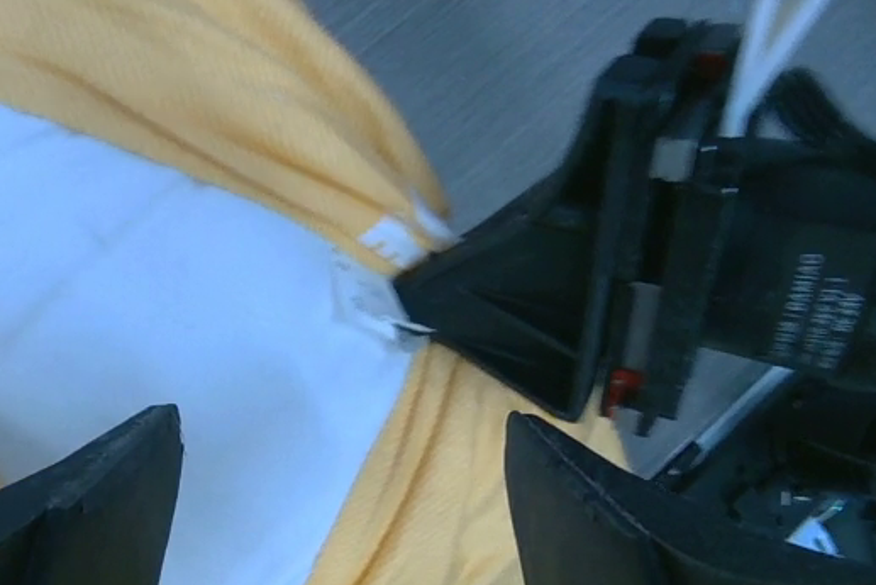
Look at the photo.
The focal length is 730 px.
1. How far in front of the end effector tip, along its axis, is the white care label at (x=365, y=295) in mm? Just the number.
82
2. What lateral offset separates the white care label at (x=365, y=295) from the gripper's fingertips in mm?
right 7
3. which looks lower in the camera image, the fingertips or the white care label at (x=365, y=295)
the fingertips
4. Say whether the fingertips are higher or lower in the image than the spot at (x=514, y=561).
higher
